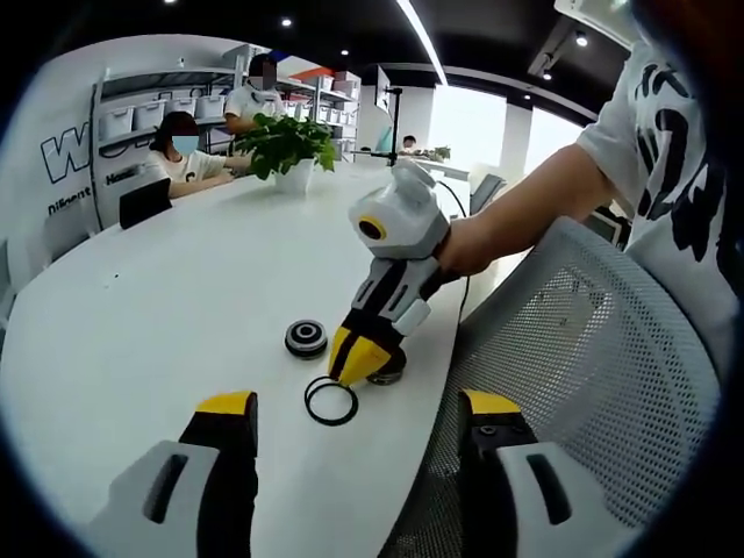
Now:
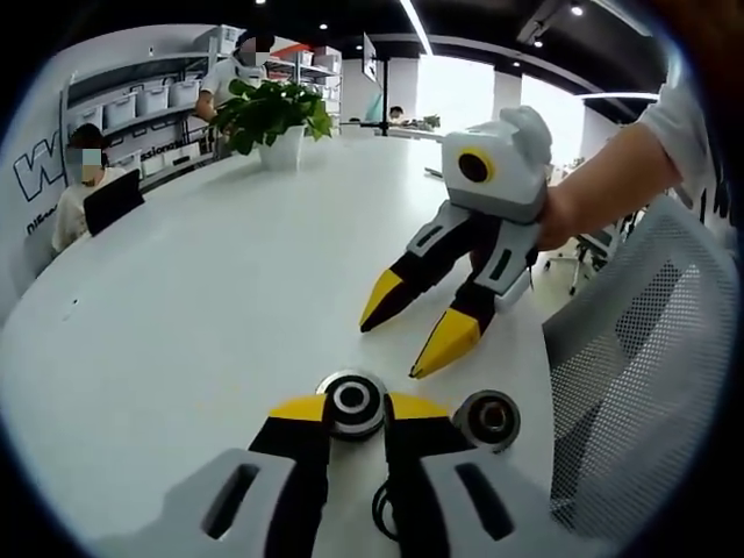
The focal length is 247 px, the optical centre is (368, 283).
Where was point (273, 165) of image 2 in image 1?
[286, 190]
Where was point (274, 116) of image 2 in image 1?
[289, 149]
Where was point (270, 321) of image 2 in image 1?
[270, 299]
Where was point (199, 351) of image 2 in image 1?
[222, 312]
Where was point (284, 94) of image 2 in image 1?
[298, 132]
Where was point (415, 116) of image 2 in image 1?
[427, 147]
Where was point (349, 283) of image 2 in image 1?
[324, 282]
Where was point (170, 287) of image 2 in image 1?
[202, 274]
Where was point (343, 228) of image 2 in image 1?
[330, 247]
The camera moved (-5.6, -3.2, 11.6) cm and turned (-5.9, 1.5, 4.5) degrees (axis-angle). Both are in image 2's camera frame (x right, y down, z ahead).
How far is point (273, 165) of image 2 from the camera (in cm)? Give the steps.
In image 1: (286, 190)
Lens distortion: too large to triangulate
Depth ≈ 63.6 cm
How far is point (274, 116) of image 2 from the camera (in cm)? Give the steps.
In image 1: (289, 149)
Lens distortion: too large to triangulate
Depth ≈ 51.1 cm
